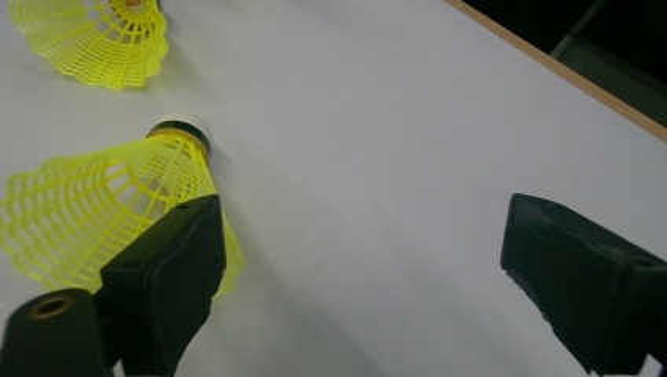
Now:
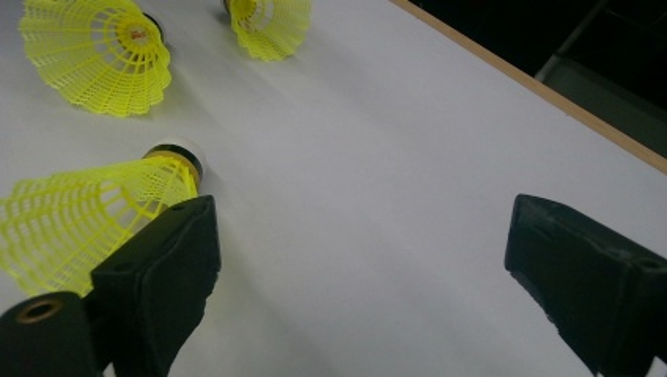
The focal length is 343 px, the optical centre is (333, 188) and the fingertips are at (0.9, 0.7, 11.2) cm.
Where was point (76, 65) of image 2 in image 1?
[66, 33]
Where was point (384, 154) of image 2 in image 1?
[394, 133]
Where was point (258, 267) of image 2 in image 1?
[270, 249]
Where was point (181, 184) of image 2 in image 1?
[188, 160]
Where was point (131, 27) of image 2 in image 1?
out of view
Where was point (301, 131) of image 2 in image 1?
[306, 105]
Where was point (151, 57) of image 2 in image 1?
[148, 26]
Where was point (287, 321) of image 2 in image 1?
[301, 304]
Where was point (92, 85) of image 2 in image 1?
[84, 55]
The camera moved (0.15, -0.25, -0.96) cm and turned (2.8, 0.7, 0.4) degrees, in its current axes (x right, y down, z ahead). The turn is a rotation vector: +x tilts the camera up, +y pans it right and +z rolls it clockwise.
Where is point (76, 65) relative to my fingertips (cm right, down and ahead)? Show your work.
Same point in image 1: (66, 33)
Lens distortion: small, but there's too little parallax to triangulate reliably
Depth by eye: about 18.6 cm
Right of the camera: about -14.1 cm
Down from the camera: about -6.8 cm
Offset = (right, down, depth) - fingertips = (-14.1, -6.8, 18.6) - (0.9, 0.7, 11.2) = (-15.0, -7.5, 7.4) cm
Between the fingers? no
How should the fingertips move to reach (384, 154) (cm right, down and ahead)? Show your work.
Same point in image 1: (394, 133)
Lens distortion: small
Corrected for the turn = (394, 133) rotated by (-2.8, -0.7, -0.4) degrees = (389, 150)
Disparity in x = 389 - 384 = 5 px, too small to triangulate
Depth by eye: about 22.8 cm
Right of the camera = (x - centre x) * depth / focal length = (384 - 333) * 22.8 / 343 = 3.4 cm
Down from the camera = (y - centre y) * depth / focal length = (154 - 188) * 22.8 / 343 = -2.3 cm
Offset = (right, down, depth) - fingertips = (3.4, -2.3, 22.8) - (0.9, 0.7, 11.2) = (2.5, -3.0, 11.6) cm
Between the fingers? no
